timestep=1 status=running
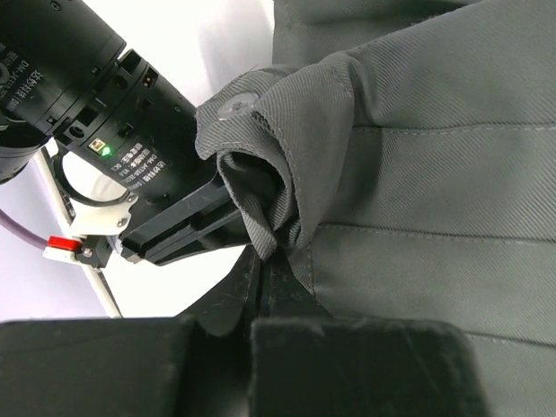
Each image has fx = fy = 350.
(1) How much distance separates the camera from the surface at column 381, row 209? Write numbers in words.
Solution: eighteen centimetres
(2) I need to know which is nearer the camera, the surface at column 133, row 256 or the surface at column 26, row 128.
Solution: the surface at column 26, row 128
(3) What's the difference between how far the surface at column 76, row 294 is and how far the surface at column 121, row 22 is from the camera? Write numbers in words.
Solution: twenty-five centimetres
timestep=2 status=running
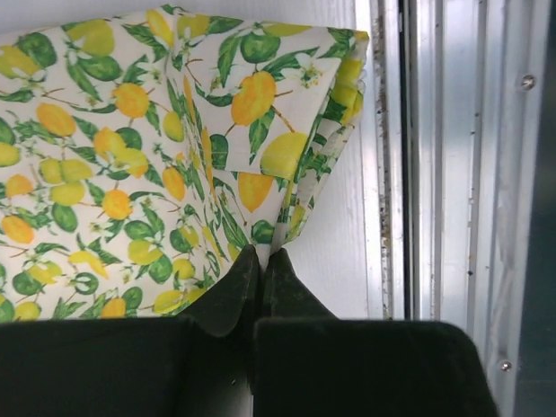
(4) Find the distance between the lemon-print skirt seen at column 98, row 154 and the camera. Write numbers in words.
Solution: twenty-five centimetres
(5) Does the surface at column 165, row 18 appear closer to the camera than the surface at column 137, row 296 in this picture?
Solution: yes
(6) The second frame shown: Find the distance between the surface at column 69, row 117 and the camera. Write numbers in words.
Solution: twenty-four centimetres
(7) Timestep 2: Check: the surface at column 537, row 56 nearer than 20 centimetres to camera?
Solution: no
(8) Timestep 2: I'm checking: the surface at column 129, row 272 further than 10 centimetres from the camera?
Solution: yes
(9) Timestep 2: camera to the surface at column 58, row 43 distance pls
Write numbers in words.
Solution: twenty-two centimetres
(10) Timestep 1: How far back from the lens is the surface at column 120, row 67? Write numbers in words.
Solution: fifteen centimetres
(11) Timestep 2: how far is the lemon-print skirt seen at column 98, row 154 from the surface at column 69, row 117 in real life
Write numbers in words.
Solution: three centimetres
